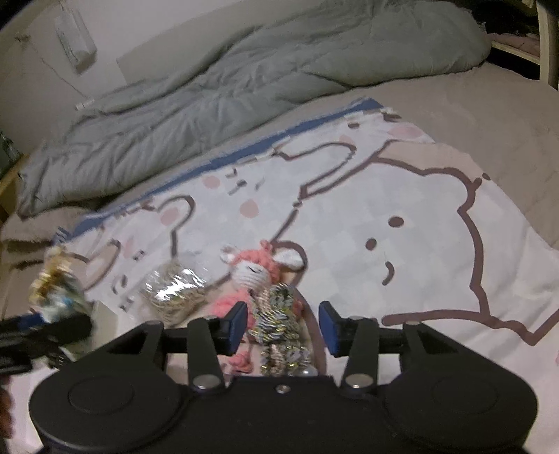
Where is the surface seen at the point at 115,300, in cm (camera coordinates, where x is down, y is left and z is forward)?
(9.7, 28.1, 36.0)

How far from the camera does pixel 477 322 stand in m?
0.187

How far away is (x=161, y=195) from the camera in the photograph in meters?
0.504

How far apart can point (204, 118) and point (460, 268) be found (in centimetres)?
66.0

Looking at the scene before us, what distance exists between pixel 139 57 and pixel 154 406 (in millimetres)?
1281

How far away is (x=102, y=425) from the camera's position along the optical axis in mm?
33

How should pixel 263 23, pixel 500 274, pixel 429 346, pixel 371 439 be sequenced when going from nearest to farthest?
pixel 371 439 < pixel 429 346 < pixel 500 274 < pixel 263 23

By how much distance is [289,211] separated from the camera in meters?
0.369

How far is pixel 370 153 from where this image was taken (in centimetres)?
38.7

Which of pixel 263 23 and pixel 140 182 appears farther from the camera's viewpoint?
pixel 263 23

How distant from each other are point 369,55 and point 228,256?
695 mm

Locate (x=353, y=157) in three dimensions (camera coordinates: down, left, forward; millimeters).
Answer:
(-138, -111, 395)

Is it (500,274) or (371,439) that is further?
(500,274)

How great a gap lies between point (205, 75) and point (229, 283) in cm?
80.3

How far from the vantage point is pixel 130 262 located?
409mm

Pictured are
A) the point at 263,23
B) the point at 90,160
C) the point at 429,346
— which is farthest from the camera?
the point at 263,23

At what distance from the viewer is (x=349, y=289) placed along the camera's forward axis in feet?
0.859

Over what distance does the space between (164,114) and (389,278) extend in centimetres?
75.4

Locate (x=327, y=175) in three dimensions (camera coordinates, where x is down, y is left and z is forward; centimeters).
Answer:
(-10.4, -6.5, 39.0)

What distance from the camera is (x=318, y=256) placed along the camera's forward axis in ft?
0.993

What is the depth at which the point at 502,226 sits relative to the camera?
228 mm

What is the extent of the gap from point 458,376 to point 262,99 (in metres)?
0.708

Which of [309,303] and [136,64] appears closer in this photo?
[309,303]
